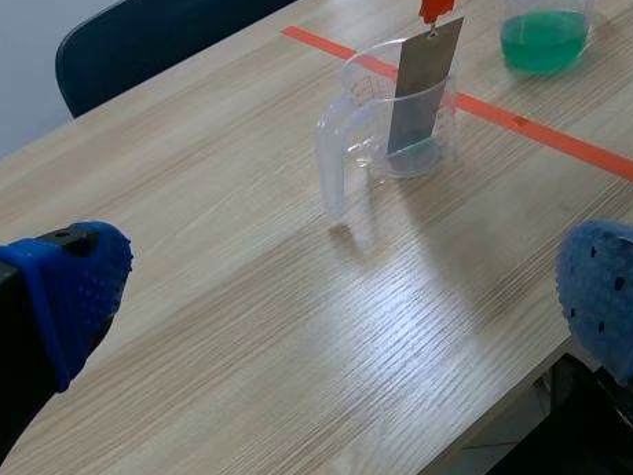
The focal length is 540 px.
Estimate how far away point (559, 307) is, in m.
0.328
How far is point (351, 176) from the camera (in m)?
0.464
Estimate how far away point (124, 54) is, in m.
0.722
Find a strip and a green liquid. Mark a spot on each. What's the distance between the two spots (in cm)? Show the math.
Strip: at (592, 154), depth ≈ 41.1 cm
Green liquid: at (542, 41), depth ≈ 48.3 cm
Offset across the image ≈ 11.1 cm
Depth offset = 48.3 - 41.1 = 7.2 cm
Distance = sqrt(offset across the image^2 + depth offset^2) = sqrt(11.1^2 + 7.2^2) = 13.2 cm
